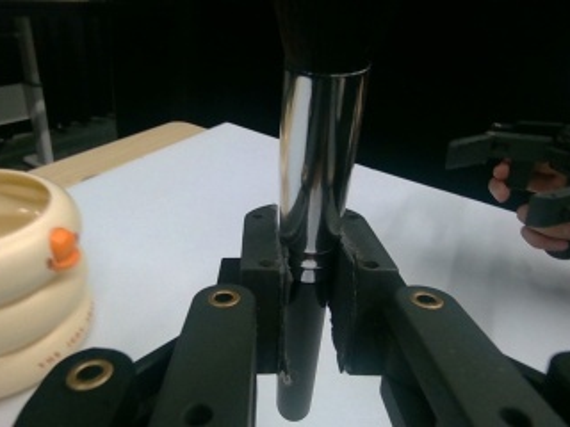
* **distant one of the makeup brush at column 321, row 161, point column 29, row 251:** point column 29, row 251
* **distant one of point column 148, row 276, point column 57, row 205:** point column 148, row 276
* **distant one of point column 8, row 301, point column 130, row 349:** point column 130, row 349
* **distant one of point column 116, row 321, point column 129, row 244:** point column 129, row 244
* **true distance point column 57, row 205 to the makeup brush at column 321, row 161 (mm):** 182
